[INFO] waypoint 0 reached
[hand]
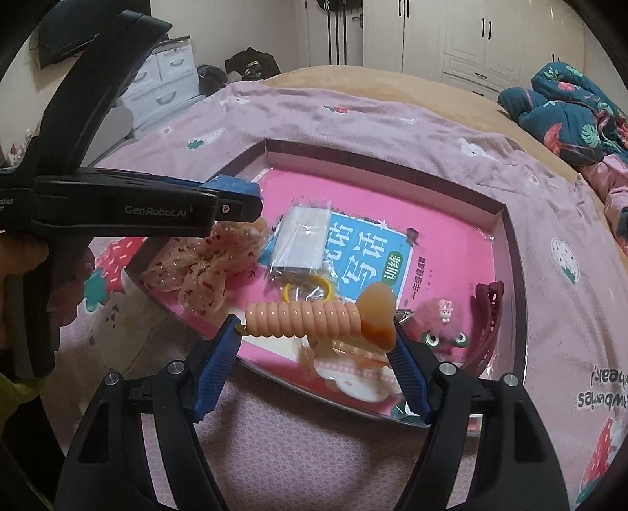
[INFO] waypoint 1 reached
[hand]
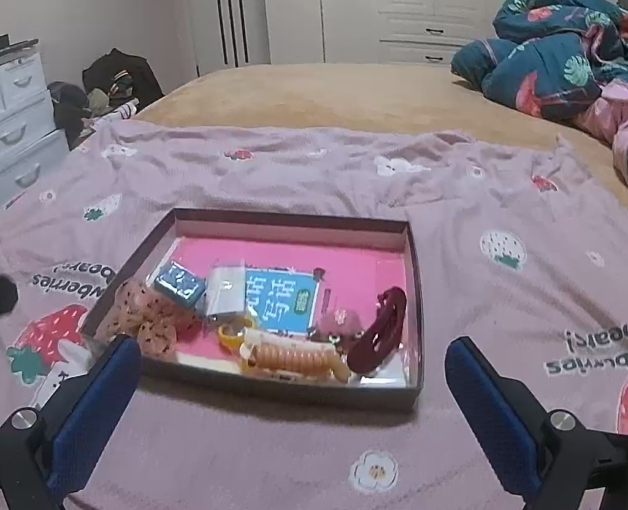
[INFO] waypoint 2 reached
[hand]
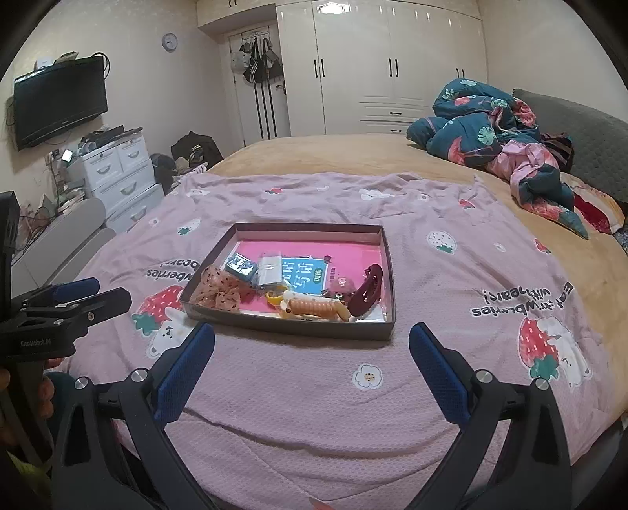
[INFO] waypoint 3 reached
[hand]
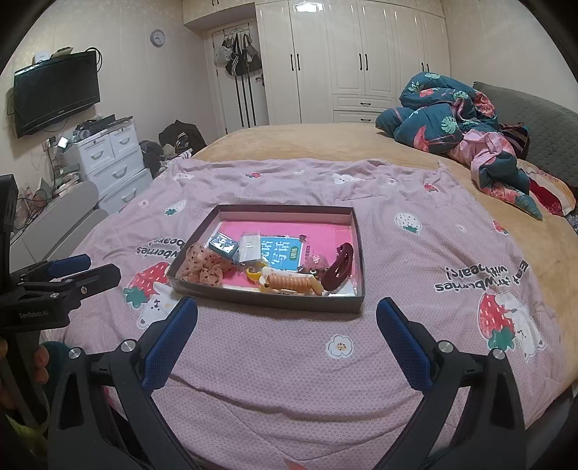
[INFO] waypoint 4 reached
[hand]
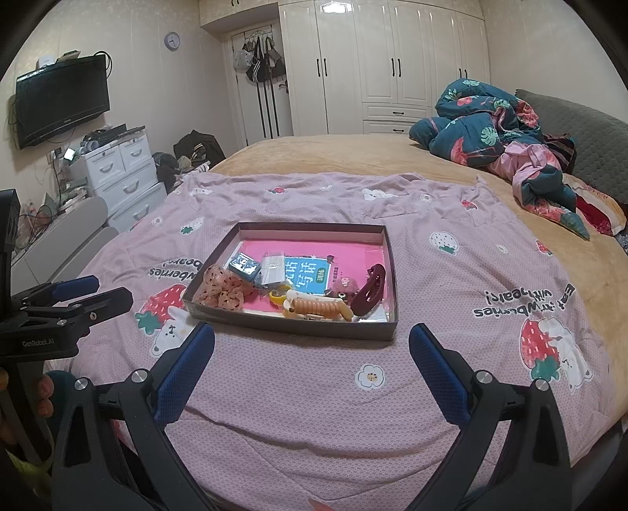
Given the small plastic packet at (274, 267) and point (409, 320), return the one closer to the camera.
point (409, 320)

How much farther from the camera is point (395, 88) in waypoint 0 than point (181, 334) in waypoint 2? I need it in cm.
39.6 centimetres

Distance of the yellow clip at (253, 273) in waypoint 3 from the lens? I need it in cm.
34.1 centimetres

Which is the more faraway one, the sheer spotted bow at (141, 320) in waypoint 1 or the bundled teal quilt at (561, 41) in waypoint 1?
the bundled teal quilt

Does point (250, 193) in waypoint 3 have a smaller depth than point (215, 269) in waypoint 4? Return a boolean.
false

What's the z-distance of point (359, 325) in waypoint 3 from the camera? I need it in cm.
26.5 centimetres

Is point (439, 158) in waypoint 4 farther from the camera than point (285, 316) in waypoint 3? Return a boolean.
true

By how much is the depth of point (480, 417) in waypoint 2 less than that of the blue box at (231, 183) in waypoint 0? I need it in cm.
11.6 centimetres

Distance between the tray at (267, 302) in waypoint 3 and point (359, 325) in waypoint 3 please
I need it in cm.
12.8 centimetres

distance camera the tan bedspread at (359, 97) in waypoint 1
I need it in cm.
105.5 centimetres

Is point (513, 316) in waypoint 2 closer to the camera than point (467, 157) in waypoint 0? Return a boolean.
true

